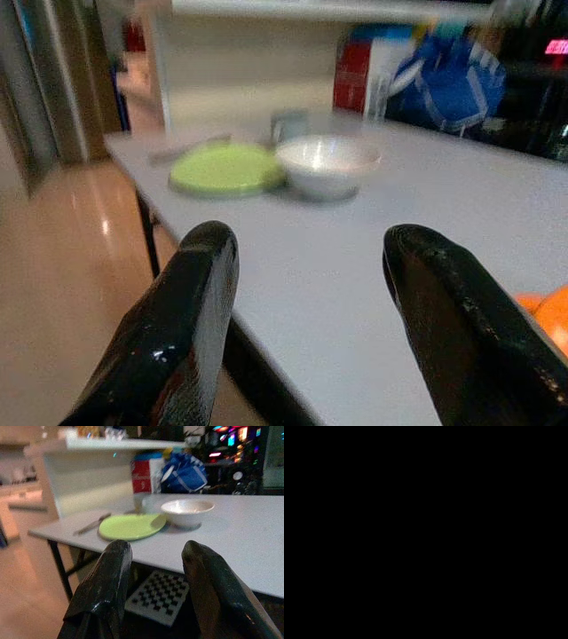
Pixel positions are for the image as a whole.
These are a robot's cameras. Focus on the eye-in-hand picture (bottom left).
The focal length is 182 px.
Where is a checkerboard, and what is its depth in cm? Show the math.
Pixel: (160, 598)
Edges: (138, 586), (183, 603)
Size in the image = √((183 − 138)² + (603 − 586)²) = 48 px
True size ≈ 24.2 cm
Depth = focal length × true size / size in the image = 182 × 24.2 / 48 = 91.8 cm
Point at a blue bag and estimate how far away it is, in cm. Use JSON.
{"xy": [184, 472], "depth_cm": 106.9}
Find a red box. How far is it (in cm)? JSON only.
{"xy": [141, 476], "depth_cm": 113.1}
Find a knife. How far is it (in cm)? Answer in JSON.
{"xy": [92, 524], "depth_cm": 64.8}
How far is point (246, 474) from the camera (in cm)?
107.9
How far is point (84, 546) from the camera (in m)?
0.507
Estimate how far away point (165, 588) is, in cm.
90.3
